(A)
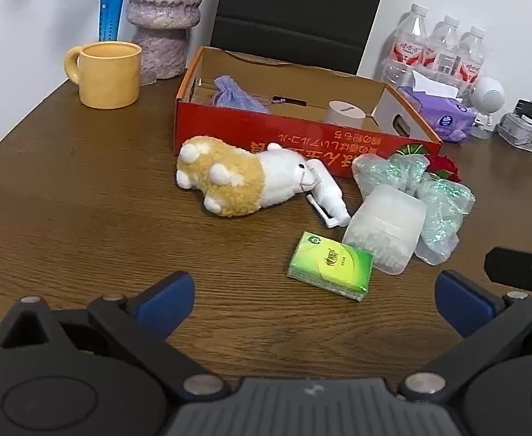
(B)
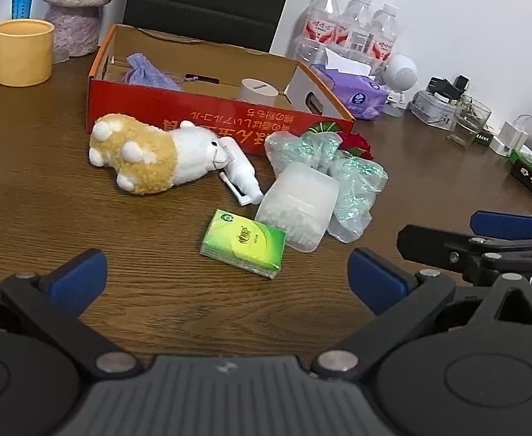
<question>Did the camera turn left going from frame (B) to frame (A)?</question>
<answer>yes</answer>
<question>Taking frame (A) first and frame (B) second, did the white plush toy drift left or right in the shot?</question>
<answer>left</answer>
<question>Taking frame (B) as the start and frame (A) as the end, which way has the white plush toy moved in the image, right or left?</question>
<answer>right</answer>
